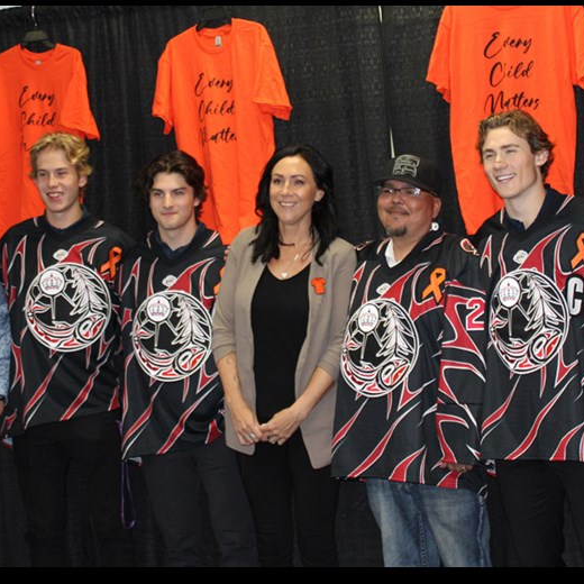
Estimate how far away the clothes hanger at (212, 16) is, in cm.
373.8
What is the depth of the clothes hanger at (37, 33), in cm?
397.7
